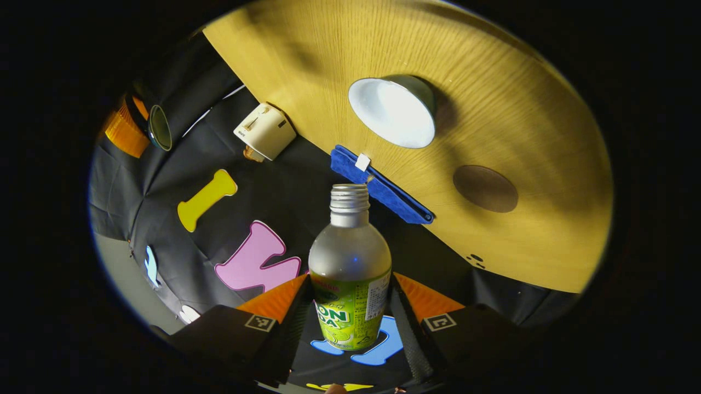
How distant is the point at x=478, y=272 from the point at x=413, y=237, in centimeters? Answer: 33.5 cm
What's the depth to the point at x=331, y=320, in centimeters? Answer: It's roughly 10.3 cm from the lens.
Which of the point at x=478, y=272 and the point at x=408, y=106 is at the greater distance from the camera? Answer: That would be the point at x=478, y=272.
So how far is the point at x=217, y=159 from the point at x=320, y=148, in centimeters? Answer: About 41.1 cm apart.
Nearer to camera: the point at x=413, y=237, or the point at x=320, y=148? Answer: The point at x=413, y=237, I think.
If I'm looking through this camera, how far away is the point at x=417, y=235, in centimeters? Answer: Maybe 51.5 cm.
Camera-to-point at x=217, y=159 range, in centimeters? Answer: Around 51.0 cm.
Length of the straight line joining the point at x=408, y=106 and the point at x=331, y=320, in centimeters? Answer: The distance is about 18.6 cm.
